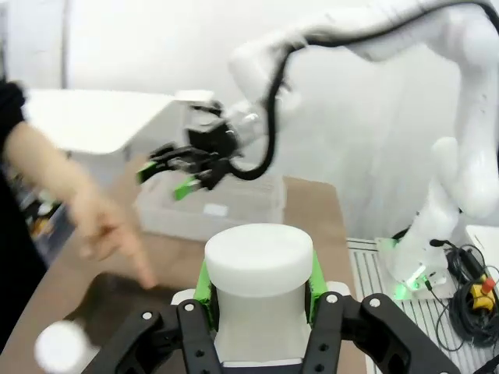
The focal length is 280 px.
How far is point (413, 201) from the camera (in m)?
1.711
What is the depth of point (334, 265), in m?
0.554
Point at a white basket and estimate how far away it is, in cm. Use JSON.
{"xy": [238, 202], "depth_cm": 67.8}
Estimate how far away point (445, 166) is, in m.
0.586
